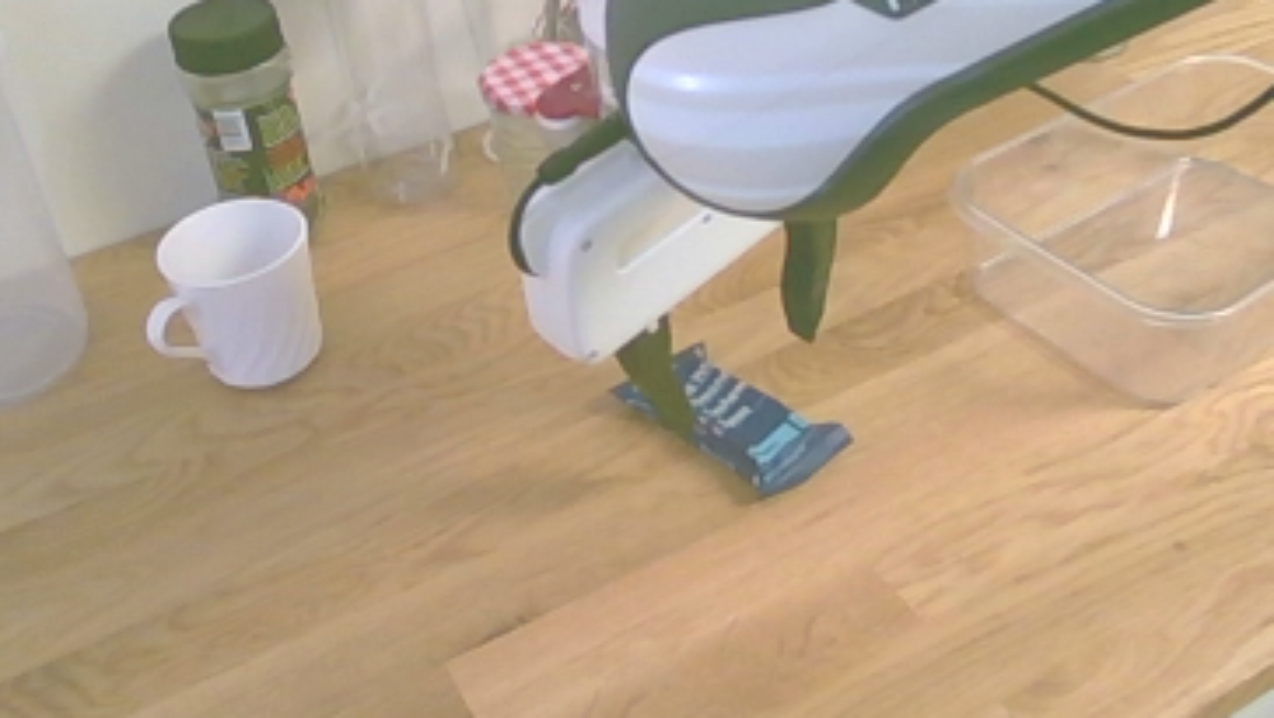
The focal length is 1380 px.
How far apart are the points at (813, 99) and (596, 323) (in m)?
0.214
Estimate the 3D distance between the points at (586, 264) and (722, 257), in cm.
8.2
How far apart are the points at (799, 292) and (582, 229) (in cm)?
18.1
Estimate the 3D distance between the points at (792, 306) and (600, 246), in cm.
17.9
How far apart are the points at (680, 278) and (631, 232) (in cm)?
4.1
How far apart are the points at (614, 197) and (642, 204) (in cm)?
1.5
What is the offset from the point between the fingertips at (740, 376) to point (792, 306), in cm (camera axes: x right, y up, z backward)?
2.7, 3.5, -0.6
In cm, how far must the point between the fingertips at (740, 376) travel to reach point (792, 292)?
4.9
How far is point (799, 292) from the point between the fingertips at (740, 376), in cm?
5.2
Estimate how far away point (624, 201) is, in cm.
54.5
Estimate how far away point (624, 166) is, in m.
0.554
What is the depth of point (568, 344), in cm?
56.6
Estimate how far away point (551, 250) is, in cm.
54.3
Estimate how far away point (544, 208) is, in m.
0.537
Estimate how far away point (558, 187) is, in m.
0.535
